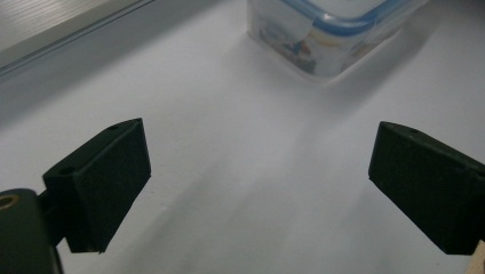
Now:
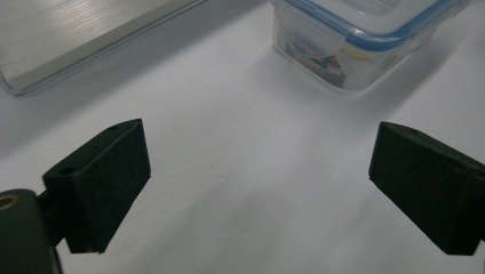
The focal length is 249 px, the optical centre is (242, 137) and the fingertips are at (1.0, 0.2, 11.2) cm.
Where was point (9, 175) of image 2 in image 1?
out of view
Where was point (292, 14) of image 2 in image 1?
out of view
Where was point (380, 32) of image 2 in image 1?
[348, 17]
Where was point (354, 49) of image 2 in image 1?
[322, 34]
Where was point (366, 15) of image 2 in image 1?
[335, 1]
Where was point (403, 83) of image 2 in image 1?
[376, 70]
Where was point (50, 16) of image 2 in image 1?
out of view
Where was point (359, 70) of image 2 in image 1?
[329, 56]
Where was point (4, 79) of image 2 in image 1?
out of view
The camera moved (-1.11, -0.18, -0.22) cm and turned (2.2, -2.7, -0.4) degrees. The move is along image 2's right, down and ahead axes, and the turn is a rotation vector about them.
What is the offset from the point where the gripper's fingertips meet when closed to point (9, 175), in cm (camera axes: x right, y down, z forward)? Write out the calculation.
In image 1: out of view, so can't triangulate
Estimated depth ≈ 14.3 cm
Right of the camera = (x − centre x) × depth ÷ focal length = (9 − 242) × 14.3 ÷ 249 = -13.4 cm
Down from the camera = (y − centre y) × depth ÷ focal length = (175 − 137) × 14.3 ÷ 249 = 2.2 cm
From the fingertips = (right, down, depth) − fingertips = (-13.4, 2.2, 14.3) − (1.0, 0.2, 11.2) = (-14.4, 2.0, 3.1) cm
Between the fingers? no
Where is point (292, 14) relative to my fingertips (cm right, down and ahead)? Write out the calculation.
In image 1: out of view, so can't triangulate
Estimated depth ≈ 15.2 cm
Right of the camera = (x − centre x) × depth ÷ focal length = (292 − 242) × 15.2 ÷ 249 = 3.1 cm
Down from the camera = (y − centre y) × depth ÷ focal length = (14 − 137) × 15.2 ÷ 249 = -7.5 cm
From the fingertips = (right, down, depth) − fingertips = (3.1, -7.5, 15.2) − (1.0, 0.2, 11.2) = (2.1, -7.7, 4.0) cm
Between the fingers? no
